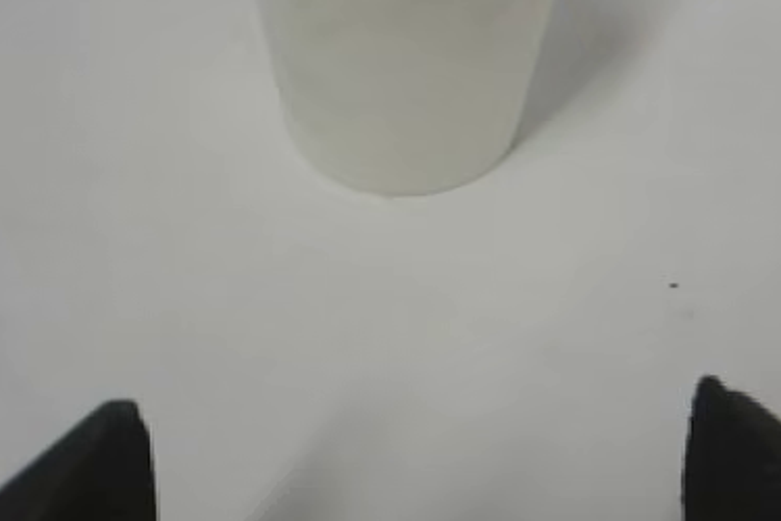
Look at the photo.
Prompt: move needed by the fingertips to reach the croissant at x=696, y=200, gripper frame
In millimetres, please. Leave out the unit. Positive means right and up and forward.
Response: Not in the image.

